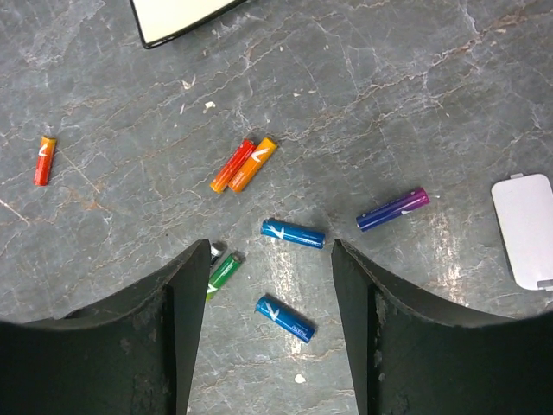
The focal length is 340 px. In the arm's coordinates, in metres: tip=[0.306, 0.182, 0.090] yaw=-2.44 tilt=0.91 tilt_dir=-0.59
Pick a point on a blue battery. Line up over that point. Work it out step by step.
Blue battery: pixel (273, 228)
Going straight down, the gripper lands at: (307, 234)
Gap right in the picture ≈ -0.023 m
Gap up in the picture ≈ 0.004 m
Picture right, in the arm's axes = (cos(yaw), sin(yaw)) = (cos(-2.44), sin(-2.44)) = (-0.764, -0.645)
Picture up, in the arm's axes = (-sin(yaw), cos(yaw)) = (0.645, -0.764)
Move = gap right · picture right + gap up · picture up = -0.023 · (-0.764, -0.645) + 0.004 · (0.645, -0.764) = (0.020, 0.012) m
Target = tip + move = (0.306, 0.182) + (0.020, 0.012) = (0.326, 0.194) m
Length of the move = √(0.020² + 0.012²) = 0.023 m
Lined up before the move (within 0.02 m)? 0.023 ≥ 0.02, so no
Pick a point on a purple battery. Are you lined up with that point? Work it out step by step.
Purple battery: pixel (416, 199)
Going straight down, the gripper lands at: (307, 234)
Gap right in the picture ≈ 0.064 m
Gap up in the picture ≈ 0.022 m
Picture right, in the arm's axes = (cos(yaw), sin(yaw)) = (cos(-2.44), sin(-2.44)) = (-0.764, -0.645)
Picture up, in the arm's axes = (-sin(yaw), cos(yaw)) = (0.645, -0.764)
Move = gap right · picture right + gap up · picture up = 0.064 · (-0.764, -0.645) + 0.022 · (0.645, -0.764) = (-0.035, -0.058) m
Target = tip + move = (0.306, 0.182) + (-0.035, -0.058) = (0.271, 0.124) m
Length of the move = √((-0.035)² + (-0.058)²) = 0.068 m
Lined up (within 0.02 m)? 0.068 ≥ 0.02, so no
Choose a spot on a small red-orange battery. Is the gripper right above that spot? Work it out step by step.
Small red-orange battery: pixel (48, 143)
Going straight down, the gripper lands at: (307, 234)
Gap right in the picture ≈ -0.223 m
Gap up in the picture ≈ 0.073 m
Picture right, in the arm's axes = (cos(yaw), sin(yaw)) = (cos(-2.44), sin(-2.44)) = (-0.764, -0.645)
Picture up, in the arm's axes = (-sin(yaw), cos(yaw)) = (0.645, -0.764)
Move = gap right · picture right + gap up · picture up = -0.223 · (-0.764, -0.645) + 0.073 · (0.645, -0.764) = (0.217, 0.088) m
Target = tip + move = (0.306, 0.182) + (0.217, 0.088) = (0.523, 0.270) m
Length of the move = √(0.217² + 0.088²) = 0.234 m
Lined up (within 0.02 m)? 0.234 ≥ 0.02, so no
